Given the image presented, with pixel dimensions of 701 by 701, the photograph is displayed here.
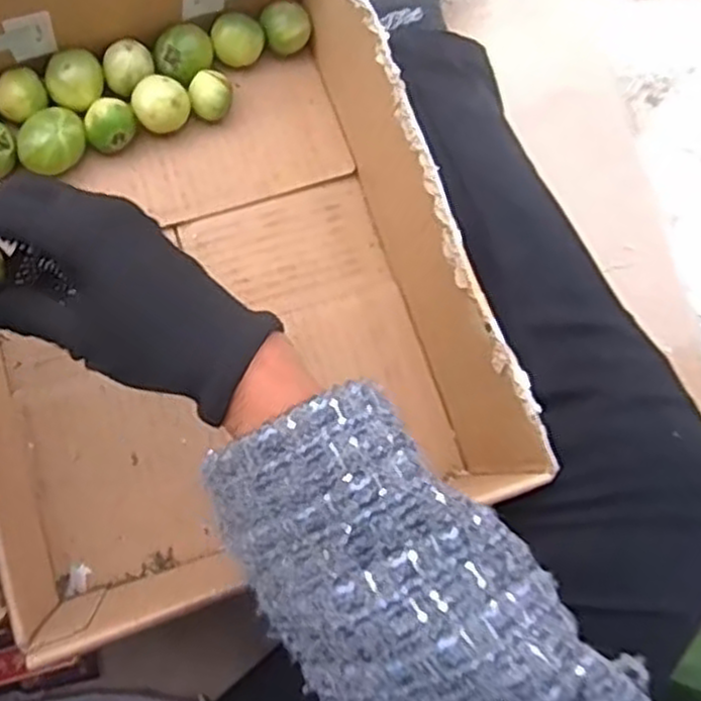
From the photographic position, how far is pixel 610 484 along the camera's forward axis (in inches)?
16.12

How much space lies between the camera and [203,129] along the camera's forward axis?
508 millimetres

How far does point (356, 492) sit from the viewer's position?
29.5cm

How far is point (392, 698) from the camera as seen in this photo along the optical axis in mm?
309

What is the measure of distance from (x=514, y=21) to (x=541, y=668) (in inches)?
18.80

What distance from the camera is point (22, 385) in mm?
458

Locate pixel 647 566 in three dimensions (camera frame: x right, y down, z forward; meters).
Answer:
(0.130, 0.096, 0.401)

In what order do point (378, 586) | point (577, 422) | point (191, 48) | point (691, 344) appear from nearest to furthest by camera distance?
point (378, 586)
point (577, 422)
point (191, 48)
point (691, 344)

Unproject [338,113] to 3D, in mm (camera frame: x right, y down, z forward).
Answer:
(-11, -166, 523)

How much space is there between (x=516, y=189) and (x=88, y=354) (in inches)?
11.86

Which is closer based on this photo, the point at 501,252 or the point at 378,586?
the point at 378,586

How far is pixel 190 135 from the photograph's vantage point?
19.92 inches

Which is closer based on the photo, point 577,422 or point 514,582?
point 514,582

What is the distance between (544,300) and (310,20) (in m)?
0.241

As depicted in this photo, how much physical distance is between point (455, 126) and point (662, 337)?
0.200m

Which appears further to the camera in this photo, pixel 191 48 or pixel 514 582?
pixel 191 48

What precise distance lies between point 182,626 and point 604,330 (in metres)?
0.323

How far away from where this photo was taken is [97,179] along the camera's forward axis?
482mm

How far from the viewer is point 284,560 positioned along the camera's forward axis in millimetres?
307

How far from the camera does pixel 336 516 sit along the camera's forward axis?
11.61 inches

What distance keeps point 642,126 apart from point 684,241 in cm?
8.8

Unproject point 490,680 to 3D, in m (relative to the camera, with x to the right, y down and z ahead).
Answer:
(0.044, 0.112, 0.294)

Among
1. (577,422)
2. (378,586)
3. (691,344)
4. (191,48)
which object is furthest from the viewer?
(691,344)
